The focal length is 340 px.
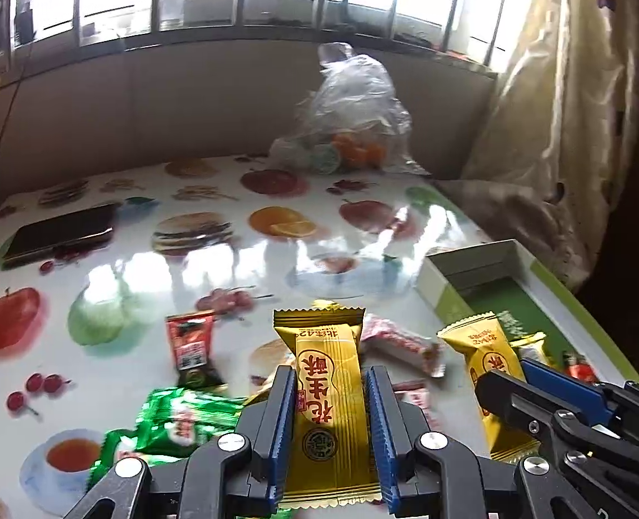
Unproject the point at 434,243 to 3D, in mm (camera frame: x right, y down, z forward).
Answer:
(139, -21, 399)

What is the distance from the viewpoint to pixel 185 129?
1.684 feet

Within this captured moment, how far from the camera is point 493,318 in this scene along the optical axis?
0.536 ft

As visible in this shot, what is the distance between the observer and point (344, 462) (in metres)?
0.097

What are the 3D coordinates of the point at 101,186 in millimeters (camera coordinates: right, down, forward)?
(-329, -118, 436)

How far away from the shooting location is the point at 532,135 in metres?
0.639

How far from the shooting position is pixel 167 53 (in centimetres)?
43.8

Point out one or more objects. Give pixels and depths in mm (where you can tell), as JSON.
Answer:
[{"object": "yellow snack packet", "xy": [330, 418], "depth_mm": 104}, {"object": "dark phone", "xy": [58, 234], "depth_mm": 325}, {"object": "clear plastic bag", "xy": [352, 123]}, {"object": "small red packet", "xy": [191, 345], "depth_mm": 230}, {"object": "table", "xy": [136, 272], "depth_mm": 303}]

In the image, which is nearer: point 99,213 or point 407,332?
point 407,332

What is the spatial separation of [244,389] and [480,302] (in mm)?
243

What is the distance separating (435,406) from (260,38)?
57.3 centimetres

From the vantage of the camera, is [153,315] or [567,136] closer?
[153,315]

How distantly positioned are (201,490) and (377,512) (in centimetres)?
16.1

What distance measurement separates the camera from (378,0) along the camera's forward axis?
0.522 meters

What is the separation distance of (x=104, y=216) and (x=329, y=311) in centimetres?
35.3

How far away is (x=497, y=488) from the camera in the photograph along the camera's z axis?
0.190 ft

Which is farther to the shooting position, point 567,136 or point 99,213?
point 567,136

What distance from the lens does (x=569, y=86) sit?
483 mm
